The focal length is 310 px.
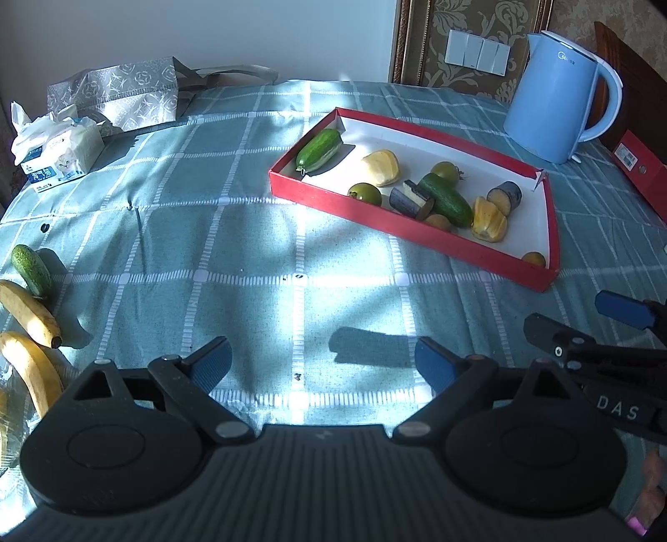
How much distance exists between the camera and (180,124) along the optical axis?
1.460 feet

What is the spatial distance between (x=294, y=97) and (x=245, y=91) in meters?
0.110

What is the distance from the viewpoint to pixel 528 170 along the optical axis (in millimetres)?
346

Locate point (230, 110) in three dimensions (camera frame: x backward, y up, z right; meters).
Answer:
(-0.470, 0.264, -0.159)

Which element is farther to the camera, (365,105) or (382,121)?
(365,105)

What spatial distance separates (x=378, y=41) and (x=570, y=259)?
601 mm

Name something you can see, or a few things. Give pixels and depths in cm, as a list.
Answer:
- bench (259, 232): 30.0 cm
- red tray (417, 227): 27.3 cm

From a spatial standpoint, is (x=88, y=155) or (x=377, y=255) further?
(x=88, y=155)

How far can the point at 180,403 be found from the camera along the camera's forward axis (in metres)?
0.068

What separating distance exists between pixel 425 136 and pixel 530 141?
24.0cm

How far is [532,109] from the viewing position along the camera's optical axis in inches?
15.91

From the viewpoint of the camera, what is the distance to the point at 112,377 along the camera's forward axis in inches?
2.84

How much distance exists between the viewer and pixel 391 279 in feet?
0.897

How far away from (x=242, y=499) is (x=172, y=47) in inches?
33.06

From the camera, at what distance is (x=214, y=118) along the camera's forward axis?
44.9 cm

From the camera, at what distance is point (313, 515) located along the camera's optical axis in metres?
0.038

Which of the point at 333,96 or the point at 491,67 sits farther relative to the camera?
the point at 491,67

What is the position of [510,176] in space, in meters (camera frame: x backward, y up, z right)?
(-0.363, 0.122, 0.258)
